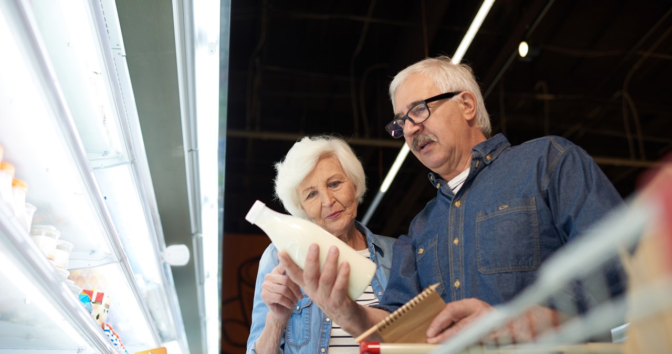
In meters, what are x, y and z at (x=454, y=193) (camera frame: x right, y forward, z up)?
(0.38, 1.88, -0.05)

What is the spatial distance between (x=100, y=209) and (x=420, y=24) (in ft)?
15.2

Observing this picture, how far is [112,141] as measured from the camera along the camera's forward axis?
2156mm

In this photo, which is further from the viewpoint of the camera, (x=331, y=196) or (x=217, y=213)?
(x=217, y=213)

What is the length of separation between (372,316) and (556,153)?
673mm

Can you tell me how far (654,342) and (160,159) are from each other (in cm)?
234

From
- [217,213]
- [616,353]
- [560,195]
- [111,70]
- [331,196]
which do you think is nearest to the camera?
[616,353]

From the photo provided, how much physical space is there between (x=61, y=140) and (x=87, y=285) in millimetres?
1217

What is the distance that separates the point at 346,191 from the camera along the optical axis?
7.96 feet

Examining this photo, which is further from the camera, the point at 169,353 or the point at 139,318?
the point at 169,353

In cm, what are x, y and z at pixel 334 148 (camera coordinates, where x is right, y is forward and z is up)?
(-1, 254, 12)

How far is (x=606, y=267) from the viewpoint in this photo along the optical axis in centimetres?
116

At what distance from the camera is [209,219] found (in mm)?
3121

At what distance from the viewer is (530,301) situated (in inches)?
27.9

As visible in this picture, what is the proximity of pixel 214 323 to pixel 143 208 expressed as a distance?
2005 mm

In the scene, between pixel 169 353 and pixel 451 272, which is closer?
pixel 451 272

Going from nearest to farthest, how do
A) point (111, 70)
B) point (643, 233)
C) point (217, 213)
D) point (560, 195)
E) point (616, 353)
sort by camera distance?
point (643, 233) → point (616, 353) → point (560, 195) → point (111, 70) → point (217, 213)

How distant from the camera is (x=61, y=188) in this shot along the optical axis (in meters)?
1.83

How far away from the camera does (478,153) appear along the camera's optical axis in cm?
183

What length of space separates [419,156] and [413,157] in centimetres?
641

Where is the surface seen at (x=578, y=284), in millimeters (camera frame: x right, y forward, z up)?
(516, 1257, -229)

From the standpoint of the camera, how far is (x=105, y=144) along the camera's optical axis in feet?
7.12

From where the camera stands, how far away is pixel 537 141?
1.67 m
